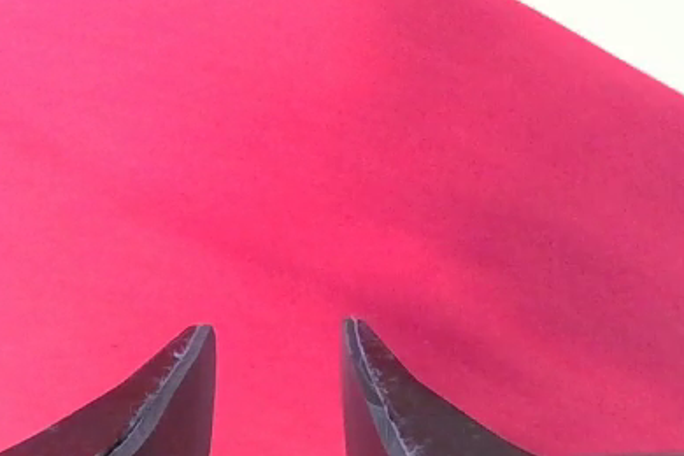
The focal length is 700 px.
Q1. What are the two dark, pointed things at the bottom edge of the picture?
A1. They are the fingers of a gripper.

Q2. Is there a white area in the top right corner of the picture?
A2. Yes, there is.

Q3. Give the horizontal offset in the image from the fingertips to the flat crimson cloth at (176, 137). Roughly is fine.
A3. Probably 3 centimeters to the left.

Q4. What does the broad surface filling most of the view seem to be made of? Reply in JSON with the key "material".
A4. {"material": "fabric"}

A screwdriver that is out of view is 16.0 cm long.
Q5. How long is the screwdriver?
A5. The screwdriver is 16.0 cm long.

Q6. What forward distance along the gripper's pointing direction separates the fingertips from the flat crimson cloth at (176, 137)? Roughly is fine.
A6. I'd say 9 centimeters.

